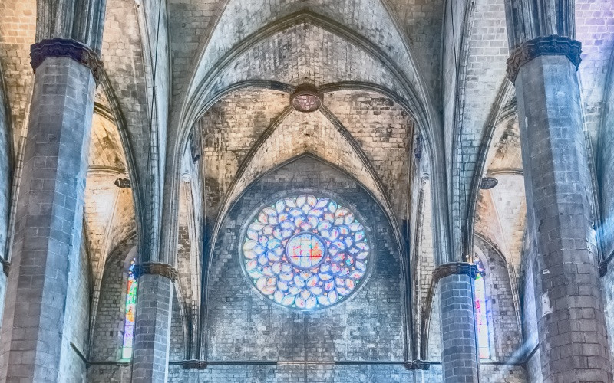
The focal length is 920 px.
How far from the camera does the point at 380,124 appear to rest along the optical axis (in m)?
28.5

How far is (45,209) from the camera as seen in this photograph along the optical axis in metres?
13.3

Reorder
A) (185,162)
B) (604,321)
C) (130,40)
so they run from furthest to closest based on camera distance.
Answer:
(185,162), (130,40), (604,321)

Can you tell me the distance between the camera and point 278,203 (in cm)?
3070

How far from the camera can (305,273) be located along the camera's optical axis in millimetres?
29750

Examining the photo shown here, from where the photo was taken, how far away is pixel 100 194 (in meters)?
28.2

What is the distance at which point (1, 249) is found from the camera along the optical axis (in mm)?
21562

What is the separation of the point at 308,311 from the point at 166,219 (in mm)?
8514

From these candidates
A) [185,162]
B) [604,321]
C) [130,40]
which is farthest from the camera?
[185,162]

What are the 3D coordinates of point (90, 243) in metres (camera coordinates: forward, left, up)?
(28.95, 6.82, -1.66)

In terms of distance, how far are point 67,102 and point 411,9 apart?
1112cm

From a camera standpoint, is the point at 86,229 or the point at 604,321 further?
the point at 86,229

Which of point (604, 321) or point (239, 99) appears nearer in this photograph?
point (604, 321)

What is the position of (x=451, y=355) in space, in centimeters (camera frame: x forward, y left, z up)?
(2033, -321, -365)

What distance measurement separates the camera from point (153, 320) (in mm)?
20359

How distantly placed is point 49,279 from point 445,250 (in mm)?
10885

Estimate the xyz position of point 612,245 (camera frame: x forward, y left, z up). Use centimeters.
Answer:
(2072, -689, -122)

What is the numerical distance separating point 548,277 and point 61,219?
6968mm

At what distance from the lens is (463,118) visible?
21.8 m

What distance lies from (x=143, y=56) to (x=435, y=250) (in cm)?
812

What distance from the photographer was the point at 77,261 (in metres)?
13.8

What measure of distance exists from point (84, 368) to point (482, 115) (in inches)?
562

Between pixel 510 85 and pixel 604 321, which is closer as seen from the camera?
pixel 604 321
